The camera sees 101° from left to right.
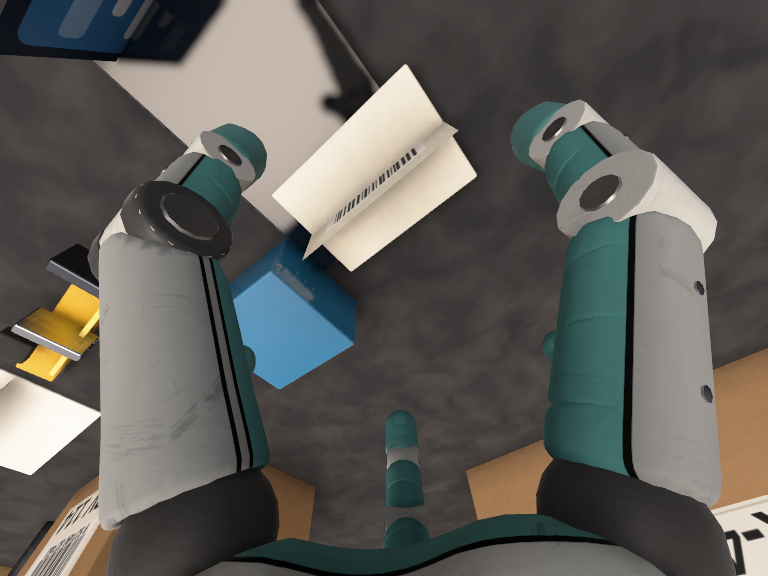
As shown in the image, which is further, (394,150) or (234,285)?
(234,285)

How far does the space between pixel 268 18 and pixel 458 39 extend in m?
0.116

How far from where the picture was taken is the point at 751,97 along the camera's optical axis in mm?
225

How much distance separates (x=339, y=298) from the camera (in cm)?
28.4

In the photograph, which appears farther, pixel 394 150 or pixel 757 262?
pixel 757 262

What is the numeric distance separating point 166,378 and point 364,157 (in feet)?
0.700

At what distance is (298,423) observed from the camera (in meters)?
0.420

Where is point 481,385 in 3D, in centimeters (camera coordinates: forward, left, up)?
(39.0, -12.1, -12.1)

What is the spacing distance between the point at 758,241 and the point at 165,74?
0.500 m

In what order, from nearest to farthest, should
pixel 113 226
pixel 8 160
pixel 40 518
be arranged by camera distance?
pixel 113 226 → pixel 8 160 → pixel 40 518

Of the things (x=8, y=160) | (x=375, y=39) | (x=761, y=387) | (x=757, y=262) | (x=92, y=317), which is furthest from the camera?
(x=761, y=387)

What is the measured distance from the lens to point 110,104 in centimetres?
21.3

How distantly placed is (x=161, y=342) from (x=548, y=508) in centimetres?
5.6

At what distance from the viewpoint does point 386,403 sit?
40.3 centimetres

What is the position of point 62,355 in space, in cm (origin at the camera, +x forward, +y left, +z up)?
(30.4, 31.0, -6.5)

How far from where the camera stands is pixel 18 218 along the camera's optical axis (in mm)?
254

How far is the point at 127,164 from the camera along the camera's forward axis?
0.769ft

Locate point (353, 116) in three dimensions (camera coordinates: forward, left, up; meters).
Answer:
(0.212, 0.021, 0.115)

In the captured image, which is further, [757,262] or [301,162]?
[757,262]

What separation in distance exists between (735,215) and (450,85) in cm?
27.9

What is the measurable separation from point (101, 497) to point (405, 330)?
11.98 inches

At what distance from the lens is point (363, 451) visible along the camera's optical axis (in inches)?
18.28

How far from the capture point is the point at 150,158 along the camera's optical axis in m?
0.233
